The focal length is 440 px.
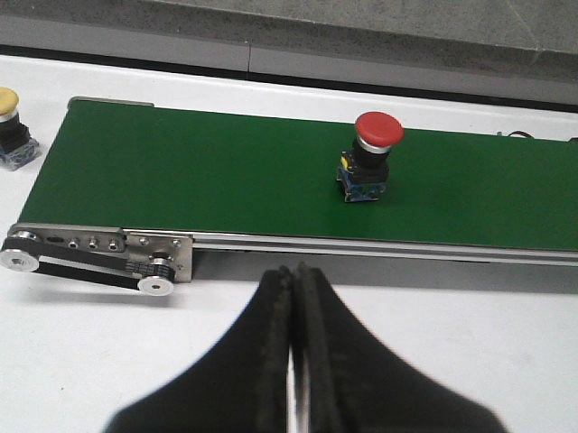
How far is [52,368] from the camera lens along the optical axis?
329 mm

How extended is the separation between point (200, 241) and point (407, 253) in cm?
17.4

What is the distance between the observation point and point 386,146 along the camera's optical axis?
1.129 feet

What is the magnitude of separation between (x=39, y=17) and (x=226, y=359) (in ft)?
1.947

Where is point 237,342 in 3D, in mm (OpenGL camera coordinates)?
(-10, -26, -80)

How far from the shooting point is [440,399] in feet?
0.204

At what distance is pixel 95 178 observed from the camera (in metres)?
0.366

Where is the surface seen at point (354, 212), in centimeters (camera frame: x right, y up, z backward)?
(5.6, -1.4, -38.0)

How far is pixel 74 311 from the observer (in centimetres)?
36.0

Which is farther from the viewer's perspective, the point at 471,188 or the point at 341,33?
the point at 341,33

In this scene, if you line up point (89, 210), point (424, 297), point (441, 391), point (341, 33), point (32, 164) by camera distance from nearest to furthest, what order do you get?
point (441, 391) → point (89, 210) → point (424, 297) → point (32, 164) → point (341, 33)

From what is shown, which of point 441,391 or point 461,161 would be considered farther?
point 461,161

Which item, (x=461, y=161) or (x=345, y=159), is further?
(x=461, y=161)

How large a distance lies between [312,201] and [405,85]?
32.4cm

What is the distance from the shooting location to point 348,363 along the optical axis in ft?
0.238

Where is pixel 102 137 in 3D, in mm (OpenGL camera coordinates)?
(-167, 53, -398)

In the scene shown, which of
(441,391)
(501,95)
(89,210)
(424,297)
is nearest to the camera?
(441,391)

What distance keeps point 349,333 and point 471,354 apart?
354 mm

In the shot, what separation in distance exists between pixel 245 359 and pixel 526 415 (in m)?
0.375

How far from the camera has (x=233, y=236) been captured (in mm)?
349

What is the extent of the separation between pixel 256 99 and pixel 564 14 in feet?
1.577

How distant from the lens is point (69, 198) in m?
0.348

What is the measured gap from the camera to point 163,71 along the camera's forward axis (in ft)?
1.944
